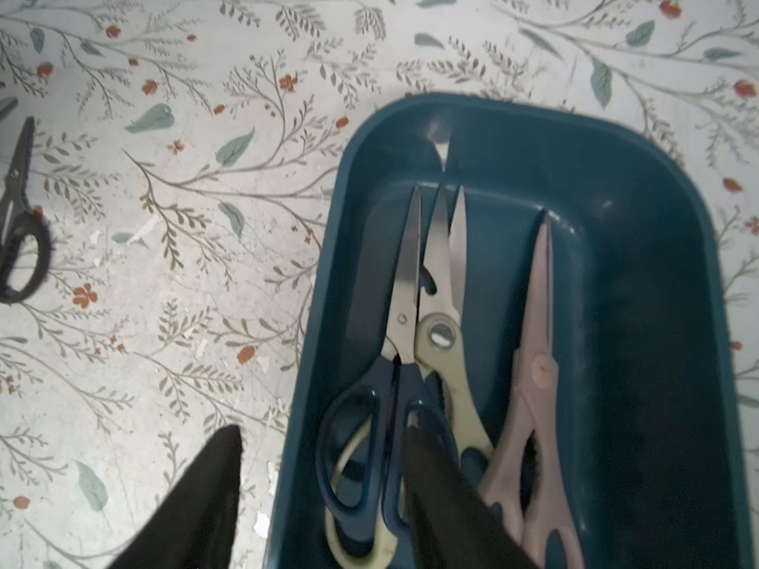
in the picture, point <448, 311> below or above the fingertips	above
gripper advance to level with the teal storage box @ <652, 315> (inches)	3.0
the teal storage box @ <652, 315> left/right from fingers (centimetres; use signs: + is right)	15.2
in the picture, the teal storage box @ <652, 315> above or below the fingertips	above
